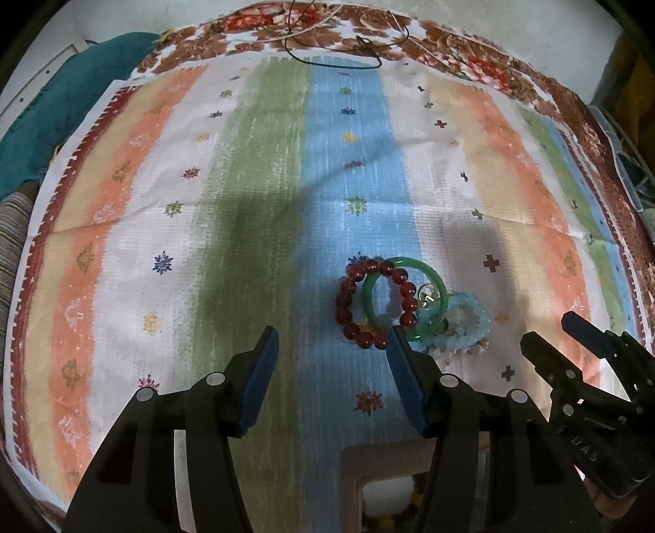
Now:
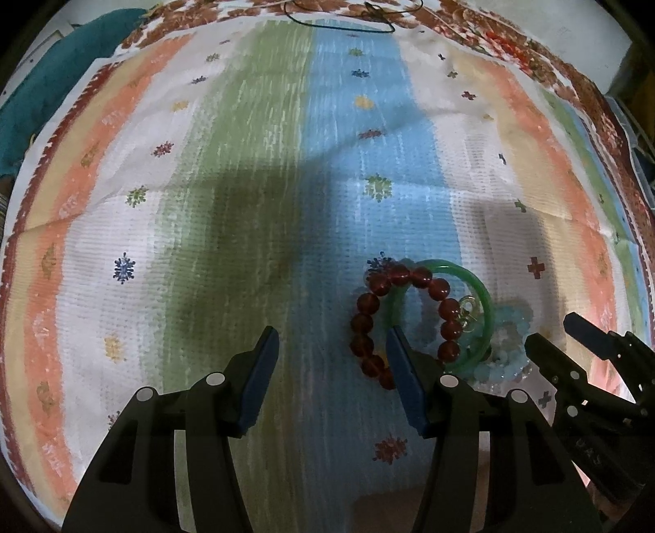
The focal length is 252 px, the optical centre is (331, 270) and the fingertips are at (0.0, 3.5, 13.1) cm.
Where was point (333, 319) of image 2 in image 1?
[324, 297]
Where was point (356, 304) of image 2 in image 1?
[340, 287]
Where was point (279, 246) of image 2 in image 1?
[285, 247]
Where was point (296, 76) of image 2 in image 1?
[296, 115]
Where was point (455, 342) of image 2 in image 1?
[412, 313]
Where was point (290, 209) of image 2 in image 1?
[293, 221]
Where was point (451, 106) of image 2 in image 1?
[423, 135]
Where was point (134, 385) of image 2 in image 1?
[166, 353]
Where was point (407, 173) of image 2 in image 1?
[379, 194]
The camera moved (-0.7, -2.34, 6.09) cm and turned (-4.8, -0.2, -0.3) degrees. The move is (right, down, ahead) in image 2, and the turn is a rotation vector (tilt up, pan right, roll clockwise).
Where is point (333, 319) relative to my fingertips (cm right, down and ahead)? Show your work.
Same point in image 1: (324, 297)
Lens distortion: small
With the camera's turn undone = (324, 297) rotated by (4.8, 0.2, 0.3) degrees = (325, 276)
Disparity in y = 276 - 319 = -43 px
Pixels from centre = 276 - 270 = 6 px
Depth = (focal length × move down - pixels from centre × move ahead) / disparity = (252 × (-2.34) - 6 × 6.09) / (-43) = (-589.68 - 36.54) / (-43) = -626.22 / (-43) = 14.6 cm
Right of the camera = (x - centre x) × depth / focal length = (333 - 331) × 14.6 / 252 = 0.1 cm
Down from the camera = (y - centre y) × depth / focal length = (319 - 270) × 14.6 / 252 = 2.8 cm
Offset = (right, down, depth) - fingertips = (0.1, 2.8, 14.6) - (0.0, 3.5, 13.1) = (0.1, -0.7, 1.5) cm
Between the fingers? no
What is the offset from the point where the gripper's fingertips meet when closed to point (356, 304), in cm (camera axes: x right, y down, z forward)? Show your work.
Same point in image 1: (340, 287)
Lens distortion: small
With the camera's turn undone = (340, 287) rotated by (4.8, 0.2, 0.3) degrees = (341, 266)
Disparity in y = 266 - 304 = -38 px
Pixels from centre = 266 - 270 = -4 px
Depth = (focal length × move down - pixels from centre × move ahead) / disparity = (252 × (-2.34) - (-4) × 6.09) / (-38) = (-589.68 - (-24.36)) / (-38) = -565.32 / (-38) = 14.9 cm
Right of the camera = (x - centre x) × depth / focal length = (356 - 331) × 14.9 / 252 = 1.5 cm
Down from the camera = (y - centre y) × depth / focal length = (304 - 270) × 14.9 / 252 = 2.0 cm
Offset = (right, down, depth) - fingertips = (1.5, 2.0, 14.9) - (0.0, 3.5, 13.1) = (1.5, -1.5, 1.8) cm
Between the fingers? no
